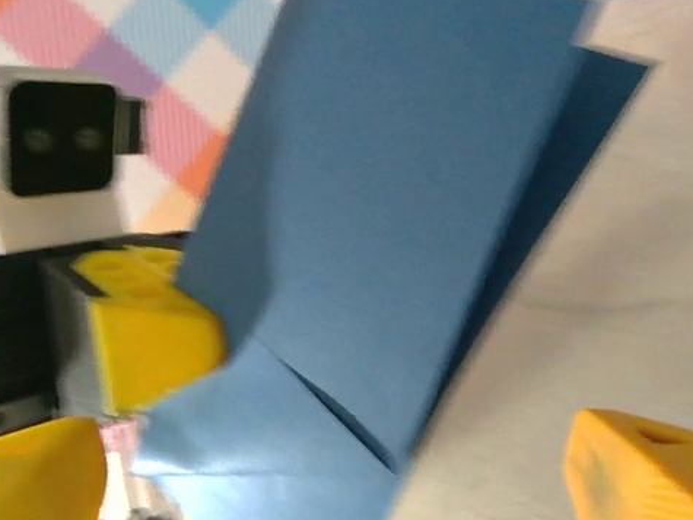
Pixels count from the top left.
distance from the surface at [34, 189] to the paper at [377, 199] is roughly 138 mm
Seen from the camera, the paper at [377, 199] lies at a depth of 128 mm.
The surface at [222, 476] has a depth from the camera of 176 mm.
